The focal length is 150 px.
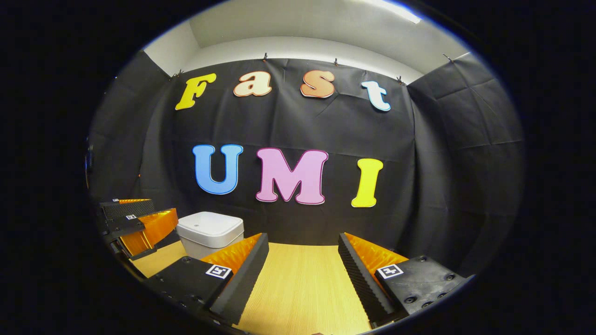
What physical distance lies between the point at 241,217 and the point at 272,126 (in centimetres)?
58.7

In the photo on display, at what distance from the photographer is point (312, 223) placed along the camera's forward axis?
0.759 metres

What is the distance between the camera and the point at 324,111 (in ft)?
2.383

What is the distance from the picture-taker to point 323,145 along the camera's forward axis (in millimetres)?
725

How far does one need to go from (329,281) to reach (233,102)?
3.691 feet

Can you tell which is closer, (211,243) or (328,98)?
(211,243)

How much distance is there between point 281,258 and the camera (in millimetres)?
623

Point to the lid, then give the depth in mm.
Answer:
[209,224], 378 mm

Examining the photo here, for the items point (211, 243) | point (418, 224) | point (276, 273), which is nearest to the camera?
point (211, 243)

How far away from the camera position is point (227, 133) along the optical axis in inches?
28.02

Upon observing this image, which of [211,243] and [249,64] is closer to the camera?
[211,243]

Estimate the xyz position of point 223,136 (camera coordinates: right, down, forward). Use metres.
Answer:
(-0.413, -0.222, 0.711)

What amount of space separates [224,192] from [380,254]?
0.796 meters

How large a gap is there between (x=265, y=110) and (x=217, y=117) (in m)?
0.285

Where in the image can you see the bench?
(302, 288)

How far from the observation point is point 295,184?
28.81 inches

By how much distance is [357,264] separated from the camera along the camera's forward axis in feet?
0.260

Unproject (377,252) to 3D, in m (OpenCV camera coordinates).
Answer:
(0.062, 0.073, 0.090)

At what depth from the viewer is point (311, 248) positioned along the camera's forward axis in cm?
75.3
